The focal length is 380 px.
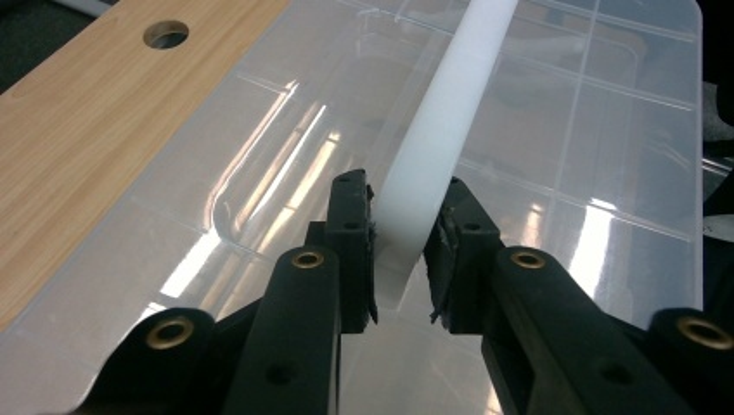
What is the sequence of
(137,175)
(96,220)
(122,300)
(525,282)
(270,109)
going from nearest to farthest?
(525,282) → (122,300) → (96,220) → (137,175) → (270,109)

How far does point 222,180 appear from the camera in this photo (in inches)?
13.10

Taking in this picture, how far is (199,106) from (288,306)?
14.34 inches

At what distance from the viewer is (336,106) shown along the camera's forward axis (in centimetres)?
37.5

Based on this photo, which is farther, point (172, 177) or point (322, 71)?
point (322, 71)

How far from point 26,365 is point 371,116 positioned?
0.330 meters

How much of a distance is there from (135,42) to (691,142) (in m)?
0.581

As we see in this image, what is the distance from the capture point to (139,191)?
0.325 meters

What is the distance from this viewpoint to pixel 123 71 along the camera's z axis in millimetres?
390

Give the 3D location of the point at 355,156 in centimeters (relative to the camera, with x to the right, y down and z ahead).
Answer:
(-1.0, -4.7, 34.6)

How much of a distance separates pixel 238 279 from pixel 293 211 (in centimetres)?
7.0

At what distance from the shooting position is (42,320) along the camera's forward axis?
0.894 ft

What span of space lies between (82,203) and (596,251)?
431 mm

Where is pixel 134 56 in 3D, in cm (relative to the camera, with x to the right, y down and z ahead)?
(-25.0, -16.3, 40.1)

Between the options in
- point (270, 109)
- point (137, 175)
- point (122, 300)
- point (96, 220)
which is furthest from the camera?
point (270, 109)

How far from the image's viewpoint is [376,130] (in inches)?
14.19

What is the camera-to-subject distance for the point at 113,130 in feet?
1.163

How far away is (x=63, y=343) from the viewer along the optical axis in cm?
26.6

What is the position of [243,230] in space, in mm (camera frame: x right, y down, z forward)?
(-102, 19, 310)

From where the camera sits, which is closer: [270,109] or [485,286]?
[485,286]

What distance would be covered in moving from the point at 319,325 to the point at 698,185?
419mm

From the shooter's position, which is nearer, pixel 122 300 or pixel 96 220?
pixel 122 300

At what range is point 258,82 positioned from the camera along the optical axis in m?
0.389
